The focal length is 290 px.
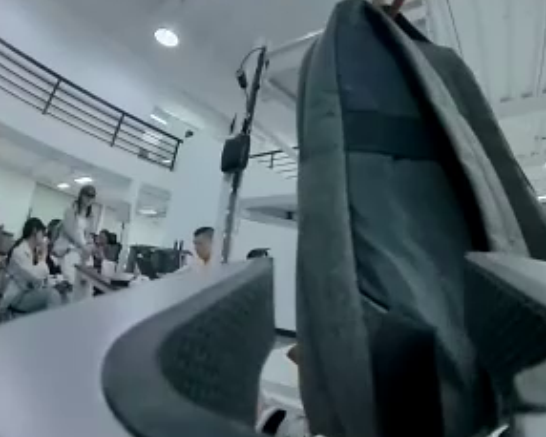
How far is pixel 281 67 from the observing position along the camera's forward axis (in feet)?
2.635

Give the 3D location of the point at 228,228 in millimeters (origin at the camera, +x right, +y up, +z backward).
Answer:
(-112, -25, -770)

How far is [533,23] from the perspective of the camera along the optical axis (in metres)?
1.080

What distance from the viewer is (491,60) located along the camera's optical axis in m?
1.534

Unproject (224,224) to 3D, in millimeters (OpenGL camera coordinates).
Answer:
(-122, -16, -773)

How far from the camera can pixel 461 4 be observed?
1161 millimetres

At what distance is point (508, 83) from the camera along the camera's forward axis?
1716 millimetres

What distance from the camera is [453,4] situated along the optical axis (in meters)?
1.178

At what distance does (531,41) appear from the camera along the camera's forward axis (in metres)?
1.216

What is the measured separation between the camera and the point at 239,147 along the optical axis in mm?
733

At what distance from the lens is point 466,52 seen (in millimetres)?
1541
